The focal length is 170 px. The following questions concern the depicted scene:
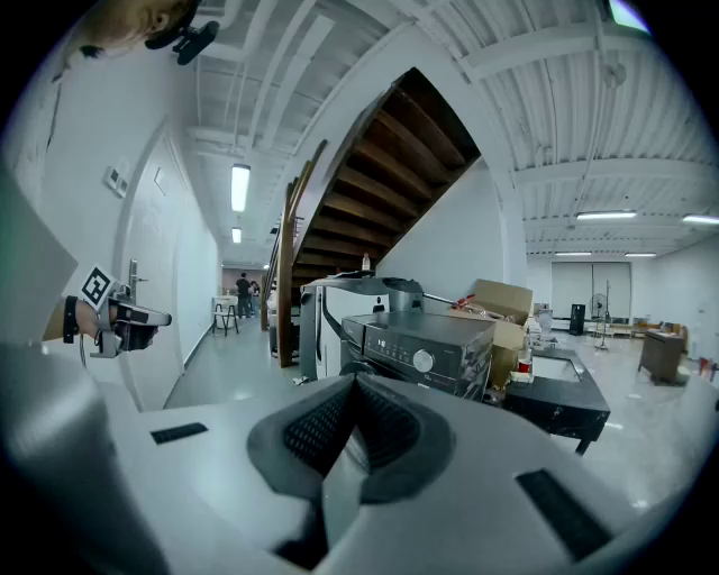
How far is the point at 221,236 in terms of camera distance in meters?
3.408

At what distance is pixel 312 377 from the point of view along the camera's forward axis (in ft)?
4.089

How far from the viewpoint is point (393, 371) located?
54.8 centimetres

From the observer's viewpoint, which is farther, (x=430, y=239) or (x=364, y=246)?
(x=364, y=246)

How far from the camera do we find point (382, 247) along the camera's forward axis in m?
2.323

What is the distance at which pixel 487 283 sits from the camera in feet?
4.714

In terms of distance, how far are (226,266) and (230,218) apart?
1.369m

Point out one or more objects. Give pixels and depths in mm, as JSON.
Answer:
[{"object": "dial", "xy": [424, 361], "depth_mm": 452}]

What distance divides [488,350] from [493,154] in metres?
1.846

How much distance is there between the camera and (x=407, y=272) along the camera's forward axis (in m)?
2.163

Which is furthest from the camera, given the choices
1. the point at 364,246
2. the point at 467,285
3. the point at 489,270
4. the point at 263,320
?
the point at 263,320

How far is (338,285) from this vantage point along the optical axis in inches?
44.90

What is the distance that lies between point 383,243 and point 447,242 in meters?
0.801

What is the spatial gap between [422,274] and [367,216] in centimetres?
95.3

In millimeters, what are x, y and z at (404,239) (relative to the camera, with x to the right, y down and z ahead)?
(586, -664, 2150)

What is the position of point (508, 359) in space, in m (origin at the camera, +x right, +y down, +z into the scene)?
(0.908, 0.430, 0.804)

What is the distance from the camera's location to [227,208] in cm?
248.0

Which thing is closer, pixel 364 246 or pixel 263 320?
pixel 364 246
